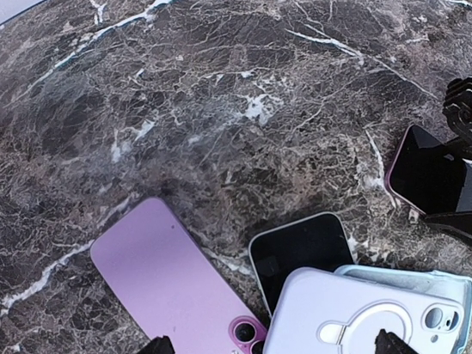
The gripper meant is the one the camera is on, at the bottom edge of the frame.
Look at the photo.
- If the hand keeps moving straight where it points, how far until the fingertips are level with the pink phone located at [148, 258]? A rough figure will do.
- About 9 centimeters along the axis.
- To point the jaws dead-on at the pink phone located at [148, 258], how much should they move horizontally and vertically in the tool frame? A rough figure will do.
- It's 9 centimeters to the left and 3 centimeters down in the gripper's frame.
